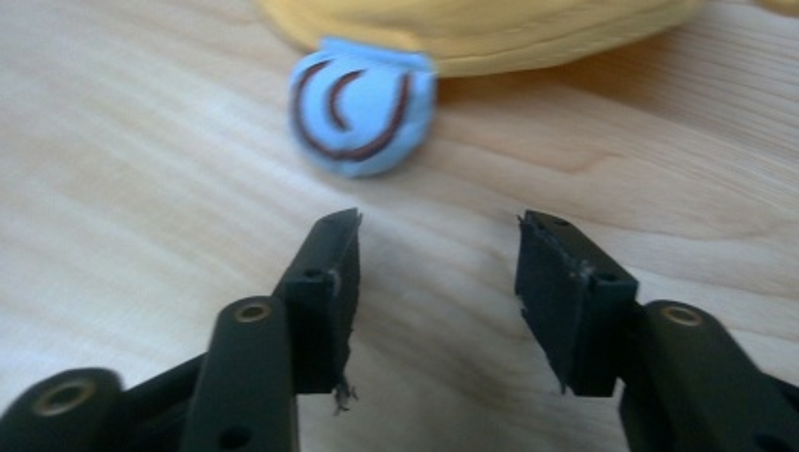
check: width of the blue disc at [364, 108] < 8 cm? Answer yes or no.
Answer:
Yes
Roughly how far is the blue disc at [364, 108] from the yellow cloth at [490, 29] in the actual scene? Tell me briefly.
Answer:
Just about 3.7 cm.
